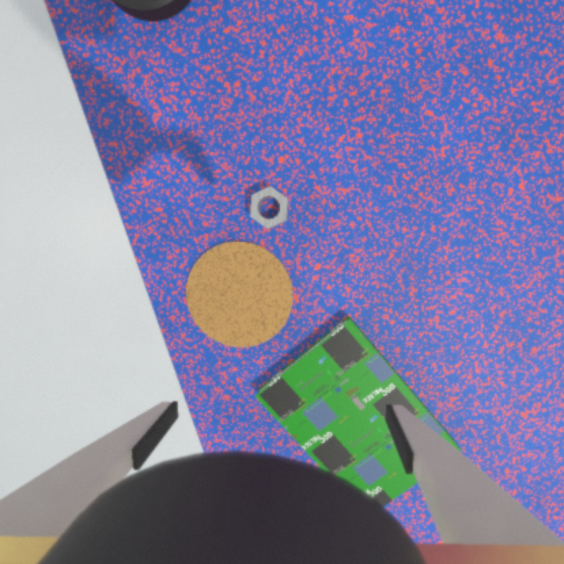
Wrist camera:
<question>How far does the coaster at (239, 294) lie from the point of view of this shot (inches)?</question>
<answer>Approximately 14.4 inches.</answer>
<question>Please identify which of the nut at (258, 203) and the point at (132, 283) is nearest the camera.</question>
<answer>Pretty sure it's the nut at (258, 203).</answer>
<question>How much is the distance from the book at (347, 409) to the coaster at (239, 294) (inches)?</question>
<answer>roughly 6.1 inches</answer>
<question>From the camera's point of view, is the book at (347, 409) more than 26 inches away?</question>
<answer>Nope</answer>
